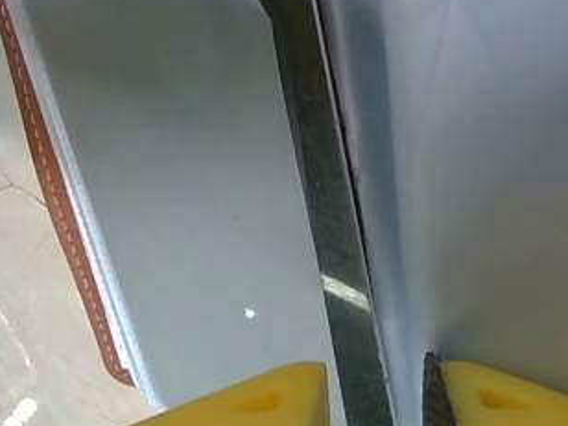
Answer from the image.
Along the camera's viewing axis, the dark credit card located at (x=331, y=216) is 0.097 m out.
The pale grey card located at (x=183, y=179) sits 0.111 m from the camera.
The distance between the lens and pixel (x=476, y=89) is 0.068 m.
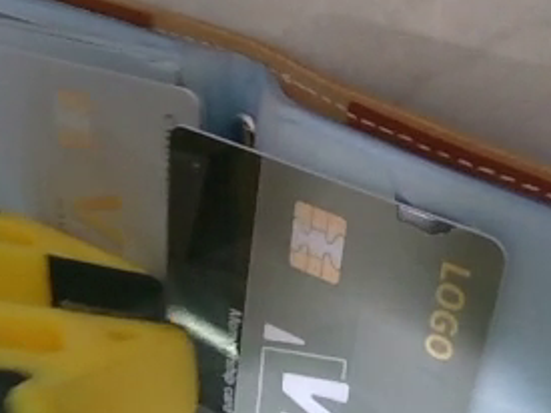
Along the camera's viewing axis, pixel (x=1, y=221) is 0.145 m out.
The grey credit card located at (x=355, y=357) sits 0.116 m from the camera.
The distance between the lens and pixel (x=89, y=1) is 0.140 m.
